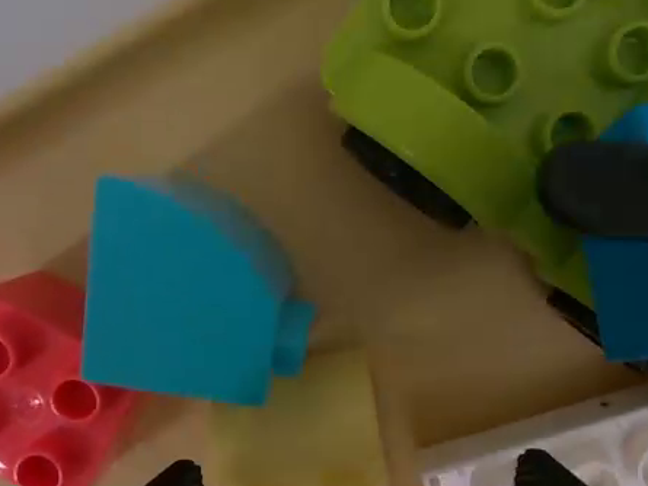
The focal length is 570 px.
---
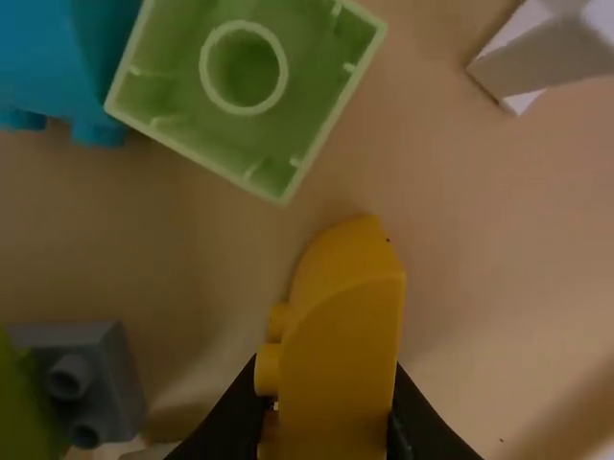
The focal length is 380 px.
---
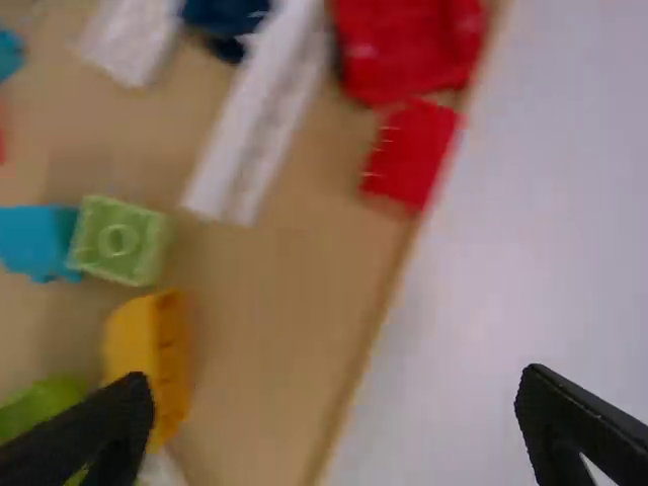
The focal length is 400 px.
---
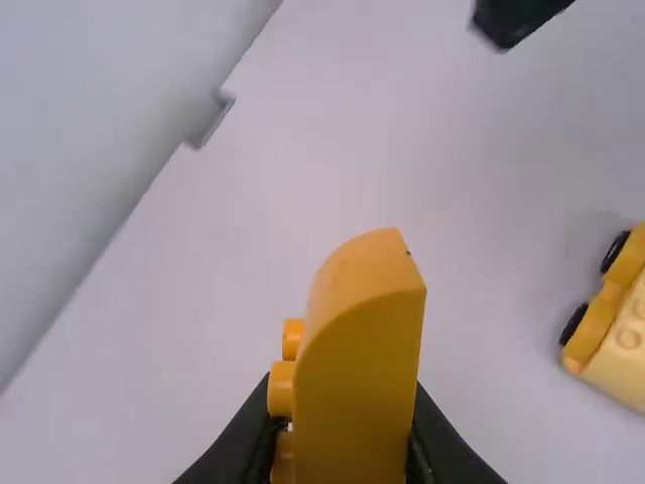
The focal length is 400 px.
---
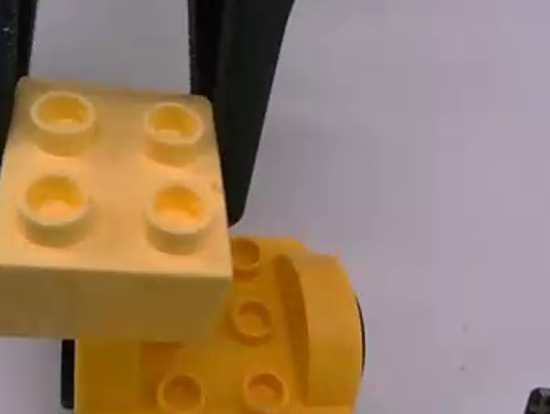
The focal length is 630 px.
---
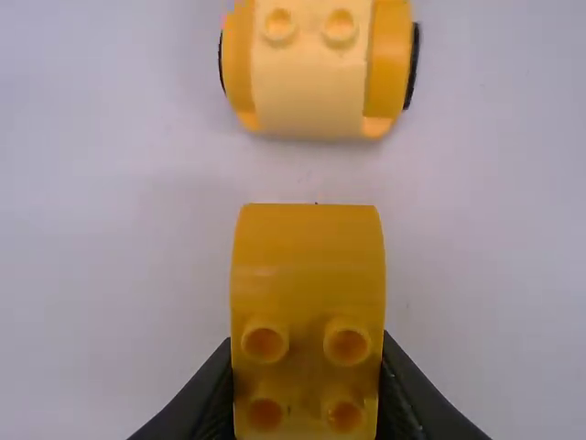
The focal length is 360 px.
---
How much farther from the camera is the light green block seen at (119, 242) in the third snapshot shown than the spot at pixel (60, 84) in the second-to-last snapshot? 3.0 inches
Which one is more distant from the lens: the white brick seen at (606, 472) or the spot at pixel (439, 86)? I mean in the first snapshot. The white brick seen at (606, 472)
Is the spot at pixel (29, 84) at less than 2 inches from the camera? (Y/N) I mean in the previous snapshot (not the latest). N
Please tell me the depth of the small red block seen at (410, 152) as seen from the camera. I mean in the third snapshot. 4.8 inches
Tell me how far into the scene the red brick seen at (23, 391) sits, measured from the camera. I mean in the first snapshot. 4.1 inches
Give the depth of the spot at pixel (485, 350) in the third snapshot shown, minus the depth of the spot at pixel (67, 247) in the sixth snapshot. 1.3 inches
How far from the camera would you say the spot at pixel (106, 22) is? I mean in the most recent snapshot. 5.7 inches
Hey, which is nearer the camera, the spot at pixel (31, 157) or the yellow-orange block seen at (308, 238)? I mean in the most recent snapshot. The yellow-orange block seen at (308, 238)
